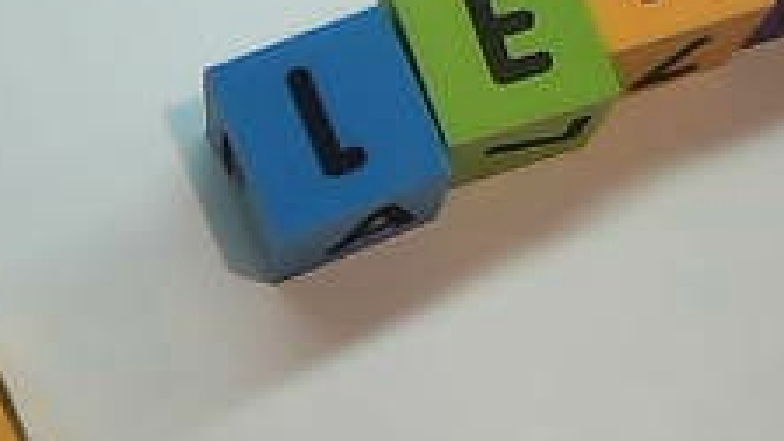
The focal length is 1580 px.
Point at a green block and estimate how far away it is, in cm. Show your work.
Pixel: (498, 29)
Edge pixels: (424, 82), (590, 18)
Size in the image = sqrt((590 - 424)^2 + (82 - 18)^2) = 178 px
True size ≈ 4.8 cm
Distance = focal length * true size / size in the image = 1580 * 4.8 / 178 = 42.6 cm
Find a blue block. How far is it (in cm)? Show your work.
Pixel: (320, 124)
Edge pixels: (284, 41), (370, 244)
Size in the image = sqrt((370 - 284)^2 + (244 - 41)^2) = 220 px
True size ≈ 6.0 cm
Distance = focal length * true size / size in the image = 1580 * 6.0 / 220 = 43.1 cm
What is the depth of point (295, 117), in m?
0.404
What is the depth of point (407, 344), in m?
0.438
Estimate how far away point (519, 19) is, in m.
0.417
